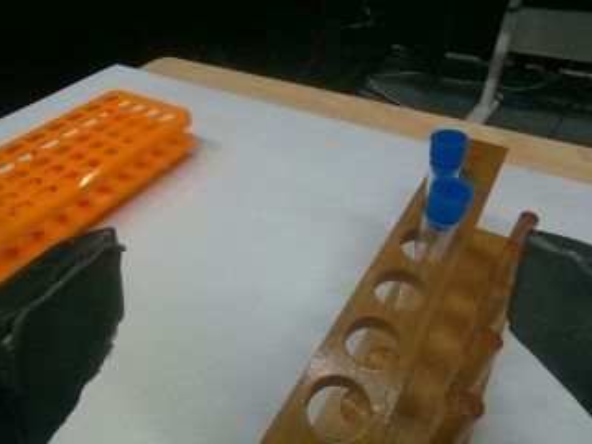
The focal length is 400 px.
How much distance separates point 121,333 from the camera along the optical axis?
10.35 inches

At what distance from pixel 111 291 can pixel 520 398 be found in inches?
9.13

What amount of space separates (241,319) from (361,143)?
9.17 inches

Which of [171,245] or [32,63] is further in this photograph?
[32,63]

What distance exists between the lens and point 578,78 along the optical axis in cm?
180.1

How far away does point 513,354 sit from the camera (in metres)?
0.243

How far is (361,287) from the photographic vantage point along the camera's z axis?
178mm

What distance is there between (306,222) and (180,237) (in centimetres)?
10.5

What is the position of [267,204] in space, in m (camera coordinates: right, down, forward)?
(-0.026, -0.016, 0.355)

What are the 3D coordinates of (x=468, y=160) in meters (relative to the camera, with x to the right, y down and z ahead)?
(0.102, -0.037, 0.243)

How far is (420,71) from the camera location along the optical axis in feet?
6.487

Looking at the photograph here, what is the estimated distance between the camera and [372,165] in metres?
0.387

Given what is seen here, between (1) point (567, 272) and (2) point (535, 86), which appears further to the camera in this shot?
(2) point (535, 86)

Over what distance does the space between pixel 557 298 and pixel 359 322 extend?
0.098m

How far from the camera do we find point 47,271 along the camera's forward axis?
65 mm

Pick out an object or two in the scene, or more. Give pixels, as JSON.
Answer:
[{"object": "wooden rack", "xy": [398, 306]}]

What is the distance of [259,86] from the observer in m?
0.578
